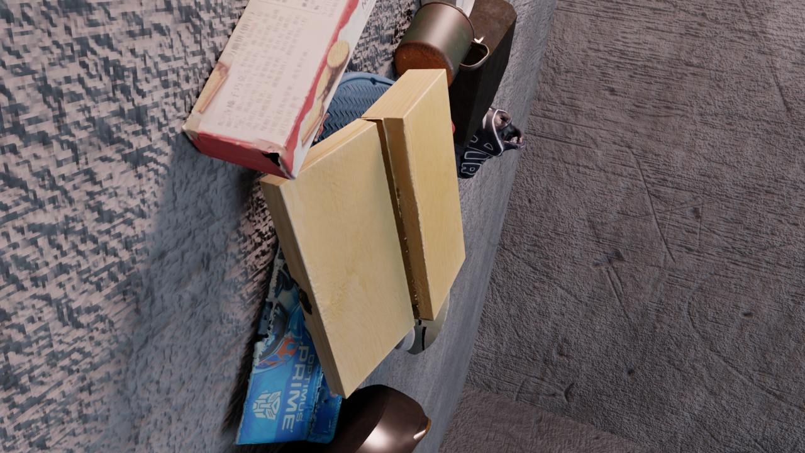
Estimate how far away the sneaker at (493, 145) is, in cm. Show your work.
Edges: (457, 171), (522, 132)
Actual span parallel to the image plane ≈ 15.4 cm
Span in pixels = √((522 - 457)² + (171 - 132)²) = 76 px
Focal length ≈ 580 px
Depth = focal length · actual span / span in pixels = 580 · 15.4 / 76 = 117.5 cm
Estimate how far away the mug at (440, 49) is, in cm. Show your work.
Edges: (440, 2), (399, 75)
Actual span parallel to the image plane ≈ 10.6 cm
Span in pixels = √((440 - 399)² + (75 - 2)²) = 84 px
Depth = focal length · actual span / span in pixels = 580 · 10.6 / 84 = 73.2 cm
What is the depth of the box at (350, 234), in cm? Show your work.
Edges: (443, 71), (344, 397)
Actual span parallel to the image plane ≈ 34.7 cm
Span in pixels = √((443 - 344)² + (397 - 71)²) = 341 px
Depth = focal length · actual span / span in pixels = 580 · 34.7 / 341 = 59.0 cm
